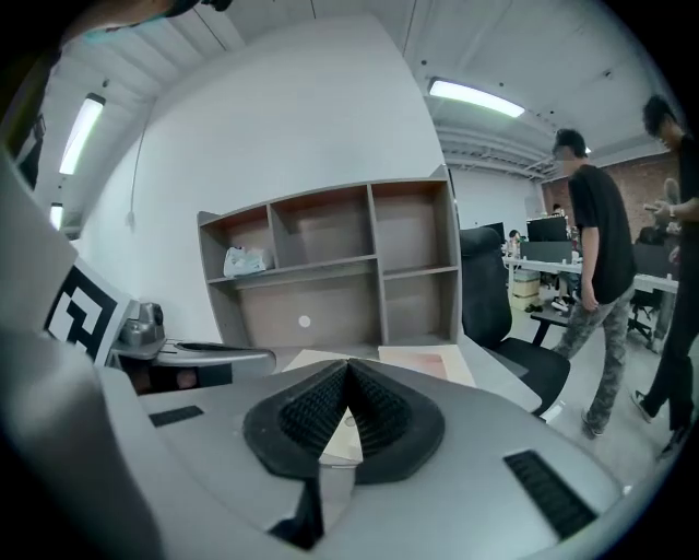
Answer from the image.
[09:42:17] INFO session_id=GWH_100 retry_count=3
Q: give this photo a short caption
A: gripper facing an office desk hutch
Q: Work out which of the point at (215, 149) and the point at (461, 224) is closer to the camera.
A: The point at (215, 149).
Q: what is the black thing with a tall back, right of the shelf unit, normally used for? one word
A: sitting
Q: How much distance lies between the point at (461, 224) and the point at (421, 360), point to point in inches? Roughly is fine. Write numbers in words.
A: One hundred thirty-four inches.
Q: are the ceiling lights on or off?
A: the ceiling lights are on.
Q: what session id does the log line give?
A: the session id is GWH_100.
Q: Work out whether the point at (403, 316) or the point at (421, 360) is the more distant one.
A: The point at (403, 316).
